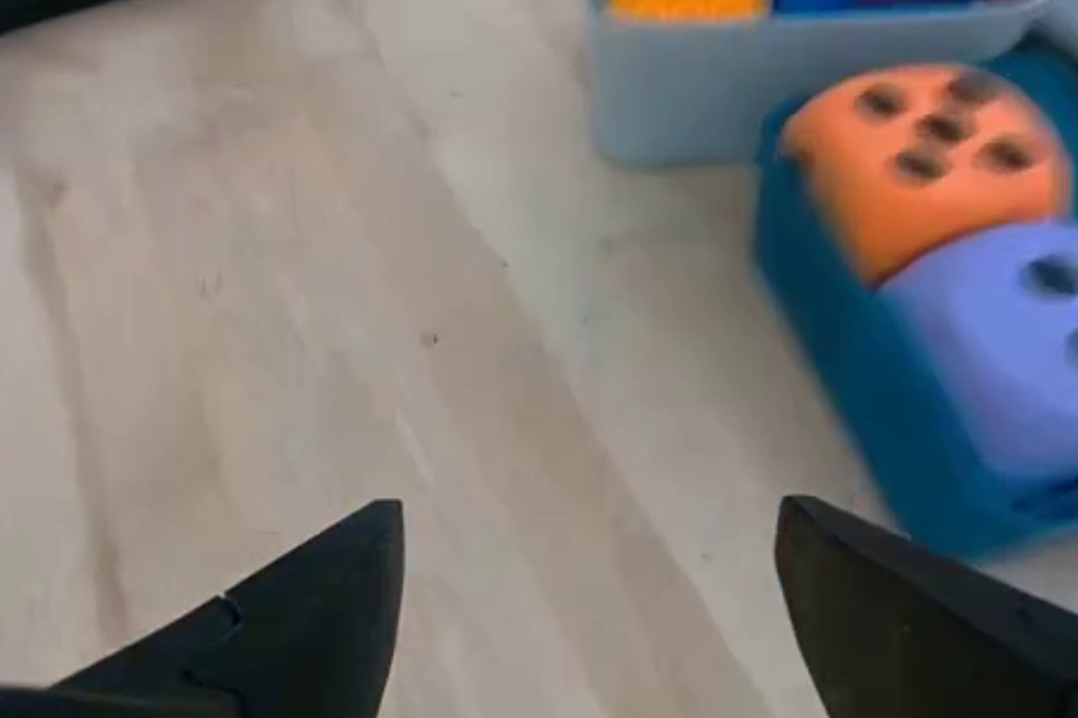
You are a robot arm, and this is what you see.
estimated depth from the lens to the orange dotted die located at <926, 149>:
26.5 cm
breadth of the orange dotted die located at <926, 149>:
8.6 cm
